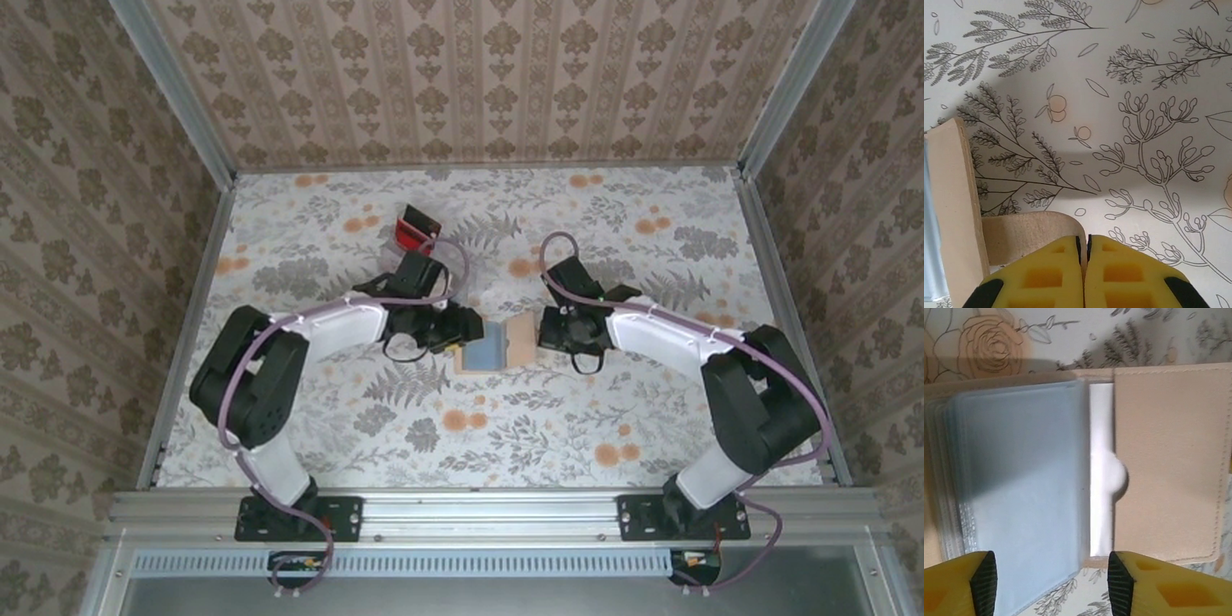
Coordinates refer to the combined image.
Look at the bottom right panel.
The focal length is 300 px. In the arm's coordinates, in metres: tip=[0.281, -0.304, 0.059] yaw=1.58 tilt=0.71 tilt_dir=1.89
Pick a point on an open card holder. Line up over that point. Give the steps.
Open card holder: at (1177, 462)
Where the gripper would land: (1008, 532)
Offset right in the image ≈ 0.082 m
Offset up in the image ≈ 0.015 m
Image right, in the arm's axes = (cos(yaw), sin(yaw)) = (cos(1.58), sin(1.58)) = (-0.009, 1.000)
Image up, in the arm's axes = (-sin(yaw), cos(yaw)) = (-1.000, -0.009)
Move = offset right × image right + offset up × image up = 0.082 × (-0.009, 1.000) + 0.015 × (-1.000, -0.009) = (-0.016, 0.082) m
Goal = tip + move = (0.281, -0.304) + (-0.016, 0.082) = (0.265, -0.222) m
Length of the move = √((-0.016)² + 0.082²) = 0.084 m
Already lined up (within 0.02 m)? 0.084 ≥ 0.02, so no
